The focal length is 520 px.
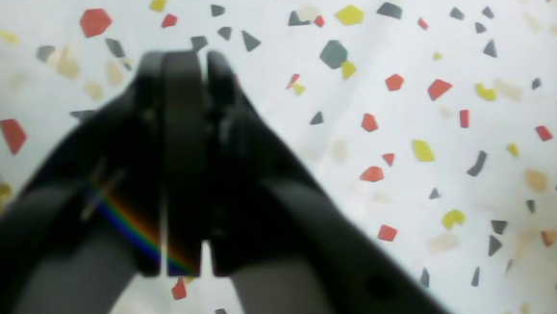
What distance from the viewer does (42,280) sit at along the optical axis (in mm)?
66

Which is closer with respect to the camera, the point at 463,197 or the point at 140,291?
the point at 140,291

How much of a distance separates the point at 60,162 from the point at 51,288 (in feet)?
0.076

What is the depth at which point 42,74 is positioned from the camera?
0.203 meters

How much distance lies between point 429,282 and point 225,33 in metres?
0.147

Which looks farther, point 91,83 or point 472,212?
point 472,212

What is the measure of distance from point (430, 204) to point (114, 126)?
204 millimetres

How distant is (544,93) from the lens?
0.302m

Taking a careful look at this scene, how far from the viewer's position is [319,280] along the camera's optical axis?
6.9 cm

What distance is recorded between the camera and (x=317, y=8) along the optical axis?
0.849ft

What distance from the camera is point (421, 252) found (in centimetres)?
26.1

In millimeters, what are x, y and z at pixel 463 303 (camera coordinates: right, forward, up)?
(82, 264, -66)

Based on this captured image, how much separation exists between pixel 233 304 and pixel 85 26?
13.4 centimetres

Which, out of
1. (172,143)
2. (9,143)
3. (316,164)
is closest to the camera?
(172,143)

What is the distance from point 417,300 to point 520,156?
0.247 meters

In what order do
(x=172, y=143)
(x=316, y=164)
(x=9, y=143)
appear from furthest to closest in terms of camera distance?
(x=316, y=164) → (x=9, y=143) → (x=172, y=143)

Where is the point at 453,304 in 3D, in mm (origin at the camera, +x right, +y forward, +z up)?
(77, 262, -66)

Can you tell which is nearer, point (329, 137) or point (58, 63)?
point (58, 63)

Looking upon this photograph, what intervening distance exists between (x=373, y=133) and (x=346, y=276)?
0.197 meters

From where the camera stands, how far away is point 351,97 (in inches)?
10.19

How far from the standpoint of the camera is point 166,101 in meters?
0.096

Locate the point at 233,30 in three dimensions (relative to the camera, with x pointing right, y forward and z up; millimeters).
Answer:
(-21, 240, 59)

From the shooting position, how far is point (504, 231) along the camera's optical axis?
0.917 ft
